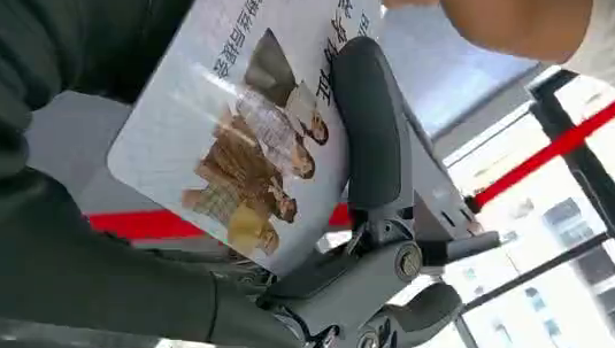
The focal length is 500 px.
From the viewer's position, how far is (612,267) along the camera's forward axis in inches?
108.34

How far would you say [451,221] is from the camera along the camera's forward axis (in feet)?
3.67

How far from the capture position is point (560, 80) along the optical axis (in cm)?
306.3

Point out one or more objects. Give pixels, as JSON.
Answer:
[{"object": "white card", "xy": [256, 85]}]

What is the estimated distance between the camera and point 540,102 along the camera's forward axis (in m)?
3.08
